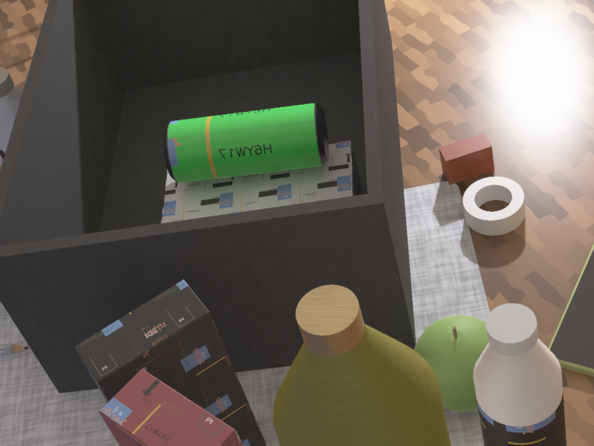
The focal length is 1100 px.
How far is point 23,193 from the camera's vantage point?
0.872 m

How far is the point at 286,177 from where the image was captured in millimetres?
934

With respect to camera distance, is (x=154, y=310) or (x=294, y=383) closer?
(x=294, y=383)

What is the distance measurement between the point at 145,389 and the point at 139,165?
450mm

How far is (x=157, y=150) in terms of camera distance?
1.100 meters

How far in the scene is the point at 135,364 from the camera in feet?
2.330

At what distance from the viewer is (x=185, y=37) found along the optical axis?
112.9cm

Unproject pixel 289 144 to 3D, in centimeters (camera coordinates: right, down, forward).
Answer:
(-0.6, -6.4, 89.9)

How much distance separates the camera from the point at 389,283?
0.809 meters

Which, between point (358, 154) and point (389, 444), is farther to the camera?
point (358, 154)

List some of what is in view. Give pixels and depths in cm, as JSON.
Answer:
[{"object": "bottle", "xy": [518, 383], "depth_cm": 66.3}, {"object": "box", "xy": [173, 357], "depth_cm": 72.6}]

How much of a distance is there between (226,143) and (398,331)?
210 mm

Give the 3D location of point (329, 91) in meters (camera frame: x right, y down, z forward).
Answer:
(0.033, -0.133, 1.107)

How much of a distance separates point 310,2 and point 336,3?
26mm

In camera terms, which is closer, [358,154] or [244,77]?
[358,154]

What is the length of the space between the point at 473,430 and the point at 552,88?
384mm

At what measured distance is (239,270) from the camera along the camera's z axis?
80.1cm

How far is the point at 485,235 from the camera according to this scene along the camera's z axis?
936 millimetres
